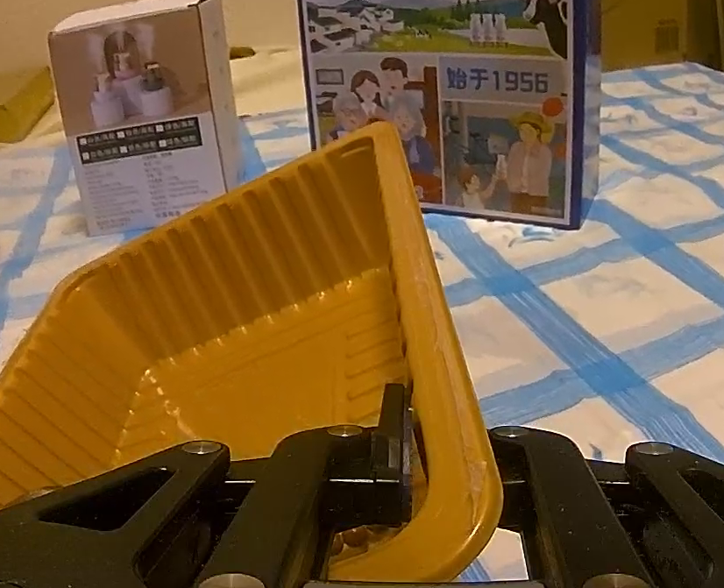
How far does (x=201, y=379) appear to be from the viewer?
12.15 inches

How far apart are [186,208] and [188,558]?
495 mm

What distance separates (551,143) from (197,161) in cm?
28.2

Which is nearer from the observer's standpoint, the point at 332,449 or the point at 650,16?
the point at 332,449

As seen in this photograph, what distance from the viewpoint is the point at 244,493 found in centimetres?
8.6

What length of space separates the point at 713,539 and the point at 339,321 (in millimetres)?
240

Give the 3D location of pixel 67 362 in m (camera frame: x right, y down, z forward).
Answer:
(-0.137, 0.033, 0.282)

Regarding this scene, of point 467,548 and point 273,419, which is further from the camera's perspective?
point 273,419

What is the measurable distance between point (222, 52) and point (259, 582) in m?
0.524

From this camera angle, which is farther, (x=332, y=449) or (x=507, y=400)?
(x=507, y=400)

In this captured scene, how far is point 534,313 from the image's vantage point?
37.5 cm

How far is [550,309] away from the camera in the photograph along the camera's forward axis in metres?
0.375

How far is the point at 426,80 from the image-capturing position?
0.467 metres

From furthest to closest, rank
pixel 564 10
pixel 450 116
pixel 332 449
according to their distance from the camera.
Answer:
pixel 450 116 > pixel 564 10 > pixel 332 449

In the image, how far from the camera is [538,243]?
45.0 centimetres

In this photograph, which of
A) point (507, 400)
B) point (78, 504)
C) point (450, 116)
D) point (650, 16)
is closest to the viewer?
point (78, 504)

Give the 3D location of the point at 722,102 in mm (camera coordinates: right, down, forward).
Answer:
(469, -246, 736)

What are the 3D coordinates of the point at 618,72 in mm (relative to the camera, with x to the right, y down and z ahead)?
(388, -336, 904)

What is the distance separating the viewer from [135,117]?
1.641ft

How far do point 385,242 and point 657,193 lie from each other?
0.314m

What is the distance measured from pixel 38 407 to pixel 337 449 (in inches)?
8.04

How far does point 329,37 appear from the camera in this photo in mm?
487

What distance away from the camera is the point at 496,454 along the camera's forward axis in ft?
0.325
